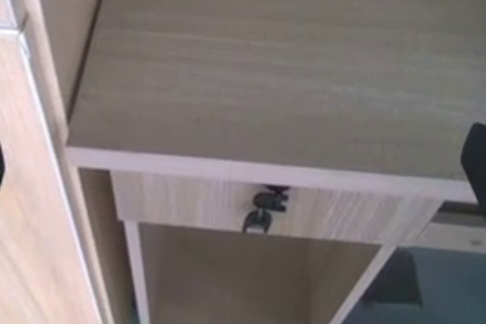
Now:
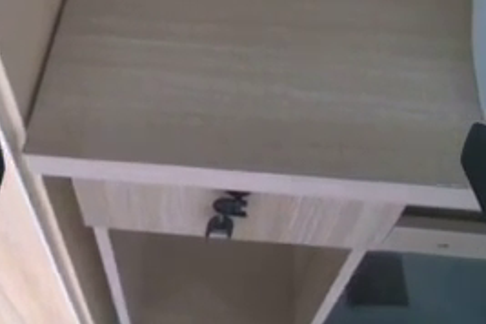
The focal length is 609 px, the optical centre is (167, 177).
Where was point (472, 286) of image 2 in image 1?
[484, 286]
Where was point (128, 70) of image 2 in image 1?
[168, 64]
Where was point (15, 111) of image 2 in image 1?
[59, 103]
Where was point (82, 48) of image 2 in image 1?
[121, 41]
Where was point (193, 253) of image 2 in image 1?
[216, 250]
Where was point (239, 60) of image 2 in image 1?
[278, 56]
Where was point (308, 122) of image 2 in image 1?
[349, 118]
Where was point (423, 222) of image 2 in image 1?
[458, 219]
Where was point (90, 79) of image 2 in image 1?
[130, 72]
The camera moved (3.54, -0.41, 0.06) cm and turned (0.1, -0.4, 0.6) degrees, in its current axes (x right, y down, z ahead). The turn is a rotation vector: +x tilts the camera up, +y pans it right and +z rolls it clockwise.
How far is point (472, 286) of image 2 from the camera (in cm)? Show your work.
In image 1: (484, 286)
Lens distortion: small
With the camera's turn undone = (484, 286) rotated by (-0.1, 0.4, -0.6) degrees = (491, 284)
Parallax in x = 491 − 472 = 19 px
Pixels from centre = 491 − 167 = 324 px
Depth = (focal length × move right − pixels from centre × move ahead) / parallax = (609 × 3.54 − 324 × 0.06) / 19 = (2155.86 − 19.44) / 19 = 2136.42 / 19 = 112.4 cm
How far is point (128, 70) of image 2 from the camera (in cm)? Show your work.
In image 1: (168, 64)
Lens distortion: small
With the camera's turn undone = (168, 64) rotated by (-0.1, 0.4, -0.6) degrees = (171, 65)
Parallax in x = 171 − 128 = 43 px
Pixels from centre = 171 − 167 = 4 px
Depth = (focal length × move right − pixels from centre × move ahead) / parallax = (609 × 3.54 − 4 × 0.06) / 43 = (2155.86 − 0.24) / 43 = 2155.62 / 43 = 50.1 cm
